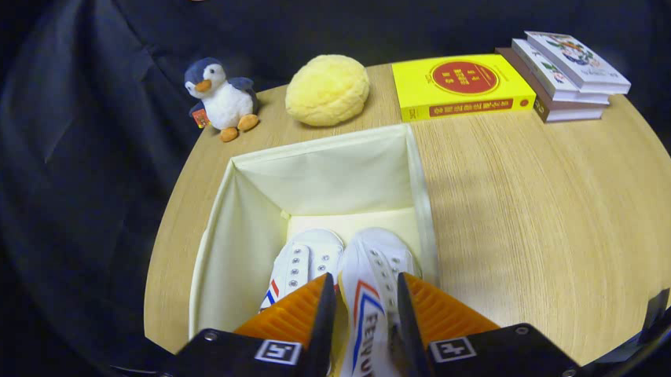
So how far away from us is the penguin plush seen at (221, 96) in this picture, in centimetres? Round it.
49 cm
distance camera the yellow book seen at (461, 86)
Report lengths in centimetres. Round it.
39 cm
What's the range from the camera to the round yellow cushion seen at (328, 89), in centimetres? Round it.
40 cm
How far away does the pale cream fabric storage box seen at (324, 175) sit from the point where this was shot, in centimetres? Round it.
26 cm
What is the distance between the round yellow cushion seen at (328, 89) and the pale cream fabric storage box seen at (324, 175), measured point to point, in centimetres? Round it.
22 cm
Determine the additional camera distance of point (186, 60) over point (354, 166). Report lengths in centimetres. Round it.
43 cm
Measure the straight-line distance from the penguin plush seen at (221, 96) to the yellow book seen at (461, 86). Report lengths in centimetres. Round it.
48 cm
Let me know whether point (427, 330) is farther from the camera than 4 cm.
yes
